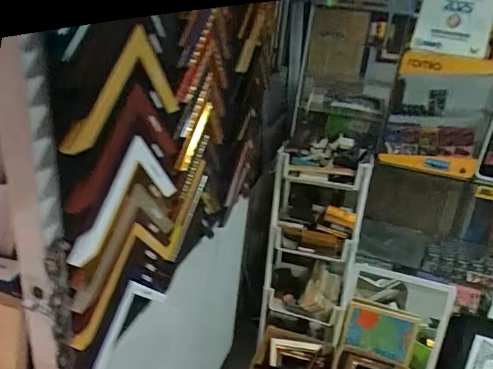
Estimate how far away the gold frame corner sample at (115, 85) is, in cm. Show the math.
Endpoints: (58, 150), (174, 96)
True size ≈ 17.7 cm
Size in the image = √((174 − 58)² + (150 − 96)²) = 128 px
Focal length ≈ 420 px
Distance = focal length × true size ÷ size in the image = 420 × 17.7 ÷ 128 = 58.1 cm
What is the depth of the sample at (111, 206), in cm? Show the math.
Endpoints: (144, 139), (73, 266)
True size ≈ 22.0 cm
Size in the image = √((144 − 73)² + (266 − 139)²) = 145 px
Distance = focal length × true size ÷ size in the image = 420 × 22.0 ÷ 145 = 63.7 cm
